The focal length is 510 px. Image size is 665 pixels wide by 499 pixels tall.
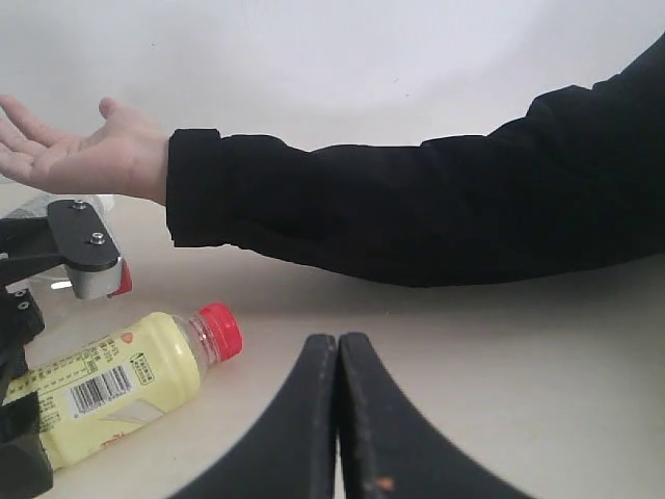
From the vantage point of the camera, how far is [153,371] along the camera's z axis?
311 millimetres

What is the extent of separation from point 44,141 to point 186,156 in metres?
0.15

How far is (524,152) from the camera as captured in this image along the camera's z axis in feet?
1.11

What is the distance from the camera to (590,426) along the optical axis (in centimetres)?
29.6

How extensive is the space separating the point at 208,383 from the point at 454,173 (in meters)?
0.22

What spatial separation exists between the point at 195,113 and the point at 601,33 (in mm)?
505

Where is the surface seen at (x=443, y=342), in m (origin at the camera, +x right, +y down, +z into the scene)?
(0.081, 0.082, 0.372)

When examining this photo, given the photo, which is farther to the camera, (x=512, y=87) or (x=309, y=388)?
(x=512, y=87)

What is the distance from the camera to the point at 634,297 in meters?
0.40

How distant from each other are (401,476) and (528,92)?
67.0 centimetres

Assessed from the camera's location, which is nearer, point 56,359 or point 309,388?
point 309,388

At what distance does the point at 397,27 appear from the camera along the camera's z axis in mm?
610

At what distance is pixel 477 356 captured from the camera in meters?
0.36

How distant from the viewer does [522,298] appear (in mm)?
409

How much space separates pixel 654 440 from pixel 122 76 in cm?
62.7

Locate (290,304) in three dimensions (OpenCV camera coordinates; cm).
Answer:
(-3.4, 6.3, 42.6)

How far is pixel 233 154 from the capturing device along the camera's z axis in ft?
1.16

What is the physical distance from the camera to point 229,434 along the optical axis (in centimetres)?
31.3

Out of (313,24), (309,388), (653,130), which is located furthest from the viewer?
(313,24)

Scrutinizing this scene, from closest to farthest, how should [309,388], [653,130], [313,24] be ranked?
[309,388]
[653,130]
[313,24]

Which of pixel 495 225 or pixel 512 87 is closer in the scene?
pixel 495 225

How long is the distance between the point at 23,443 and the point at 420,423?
10.85 inches

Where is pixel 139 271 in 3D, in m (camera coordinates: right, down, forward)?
(-0.180, 0.040, 0.483)
